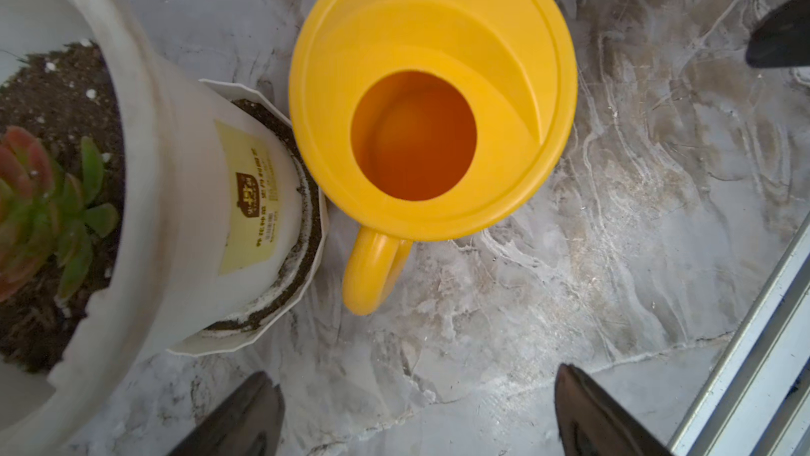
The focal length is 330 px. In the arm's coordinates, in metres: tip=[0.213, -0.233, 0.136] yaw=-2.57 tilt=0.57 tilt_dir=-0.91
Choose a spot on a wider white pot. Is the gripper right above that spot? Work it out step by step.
Wider white pot: pixel (142, 145)
Spot straight below the gripper: (429, 298)
Offset right in the image ≈ -0.071 m
Offset up in the image ≈ 0.063 m
Image right, in the arm's axes = (cos(yaw), sin(yaw)) = (cos(-2.57), sin(-2.57)) = (-0.841, -0.541)
Image up, in the arm's axes = (-sin(yaw), cos(yaw)) = (0.541, -0.841)
Move = offset right × image right + offset up × image up = -0.071 × (-0.841, -0.541) + 0.063 × (0.541, -0.841) = (0.094, -0.015) m
Goal = tip + move = (0.213, -0.233) + (0.094, -0.015) = (0.307, -0.248) m
Distance to move = √(0.094² + (-0.015)²) = 0.095 m
Lined up (within 0.02 m)? 0.095 ≥ 0.02, so no
